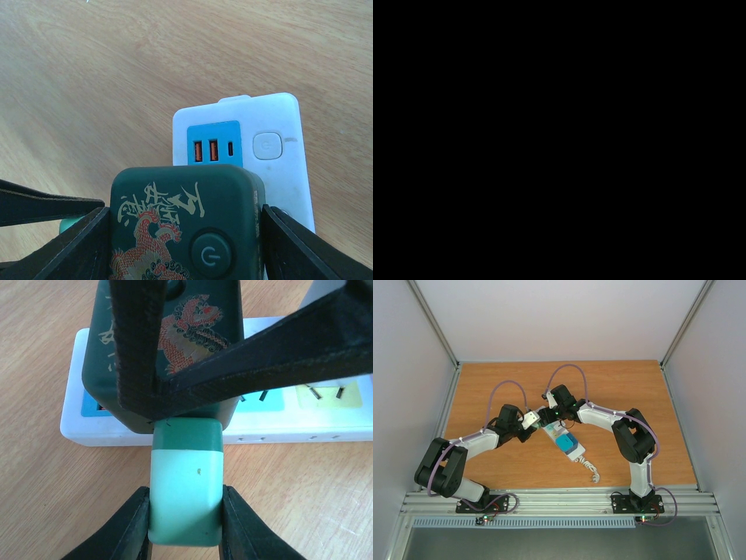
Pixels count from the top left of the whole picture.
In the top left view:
| width across the button at (267,146) | 1.5 centimetres |
| line length the blue USB panel at (214,146) to the strip at (274,169) | 3.7 centimetres |
| the button at (267,146) observed depth | 12.7 centimetres |
| closer to viewer the dark green cube at (174,201) vs the strip at (274,169) | the dark green cube |
| the blue USB panel at (214,146) camera range | 14.0 centimetres |
